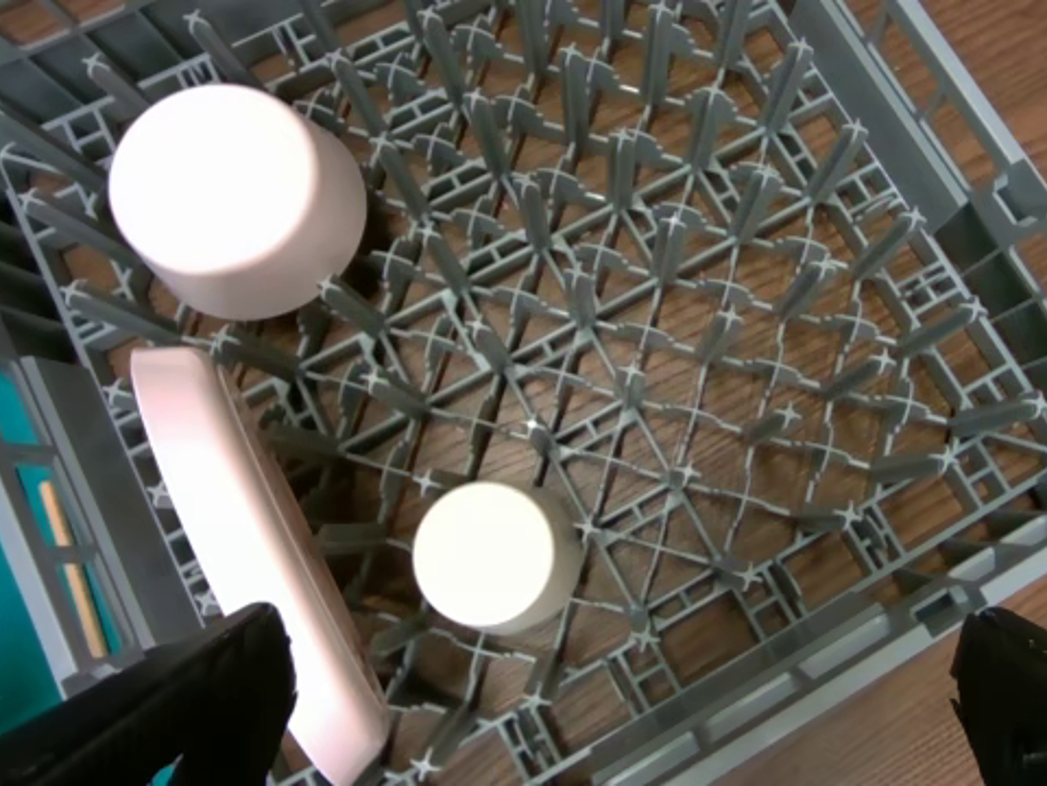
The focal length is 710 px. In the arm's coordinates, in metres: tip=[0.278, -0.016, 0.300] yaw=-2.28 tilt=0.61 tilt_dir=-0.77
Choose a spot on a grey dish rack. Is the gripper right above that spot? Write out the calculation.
Grey dish rack: at (657, 164)
Where the gripper would land: (600, 550)
Error right in the picture ≈ 0.030 m
Error up in the picture ≈ 0.226 m
Picture right, in the arm's axes = (cos(yaw), sin(yaw)) = (cos(-2.28), sin(-2.28)) = (-0.651, -0.759)
Picture up, in the arm's axes = (-sin(yaw), cos(yaw)) = (0.759, -0.651)
Move = error right × picture right + error up × picture up = 0.030 × (-0.651, -0.759) + 0.226 × (0.759, -0.651) = (0.152, -0.170) m
Goal = tip + move = (0.278, -0.016) + (0.152, -0.170) = (0.430, -0.186) m
Distance to move = √(0.152² + (-0.170)²) = 0.228 m
Lined up (within 0.02 m)? 0.228 ≥ 0.02, so no
